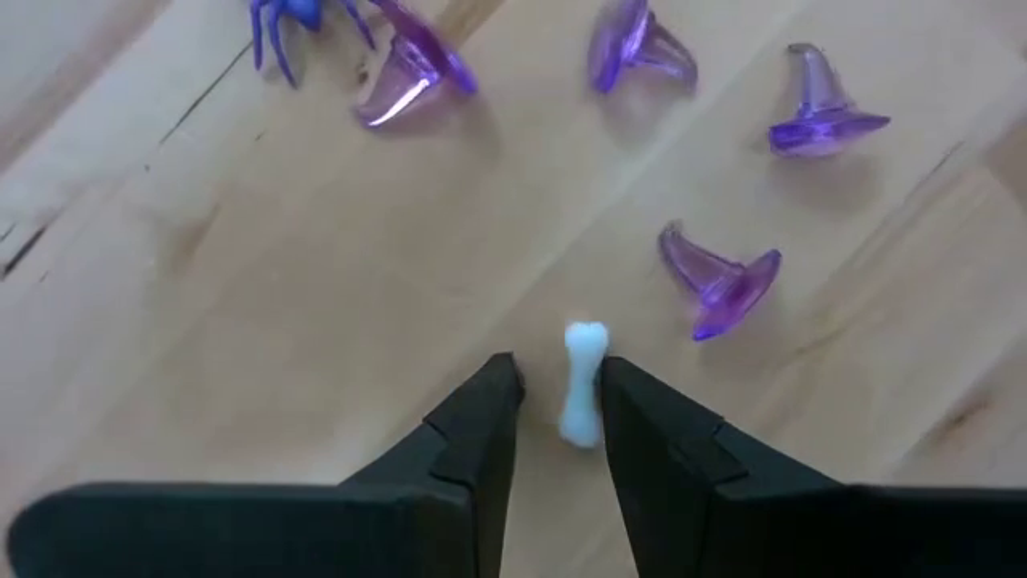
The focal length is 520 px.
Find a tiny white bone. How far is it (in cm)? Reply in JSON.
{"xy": [581, 386], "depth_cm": 11.0}
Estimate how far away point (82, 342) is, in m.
0.100
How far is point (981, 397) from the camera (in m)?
0.119
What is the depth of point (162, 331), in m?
0.101
